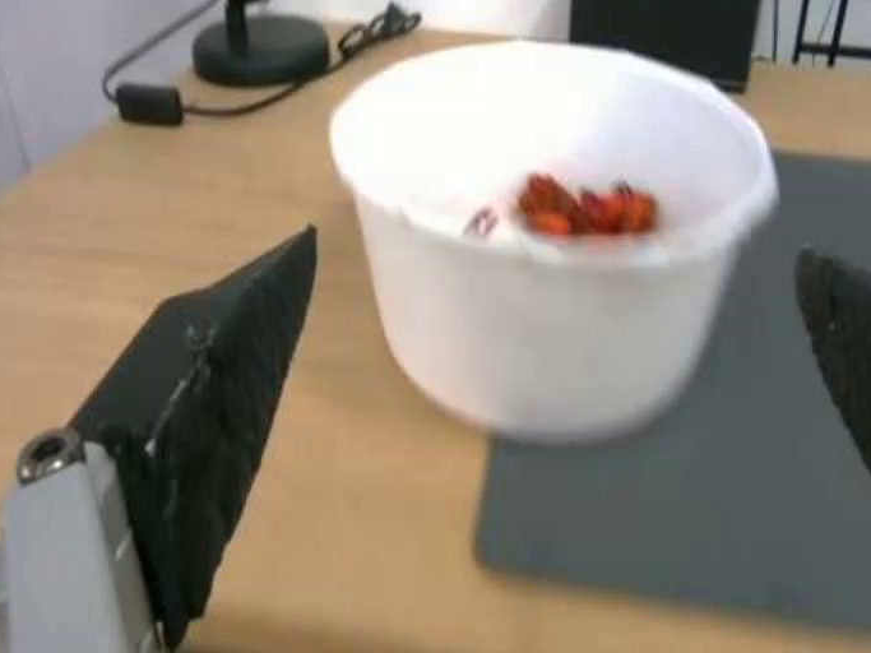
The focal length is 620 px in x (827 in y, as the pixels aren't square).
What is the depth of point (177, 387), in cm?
8.3
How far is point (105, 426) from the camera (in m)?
0.078
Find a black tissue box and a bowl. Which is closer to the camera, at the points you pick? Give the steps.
Black tissue box: pixel (686, 18), depth ≈ 66.9 cm
Bowl: pixel (542, 339), depth ≈ 27.6 cm
Depths: 27.6 < 66.9
Closer: bowl
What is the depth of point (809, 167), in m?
0.547
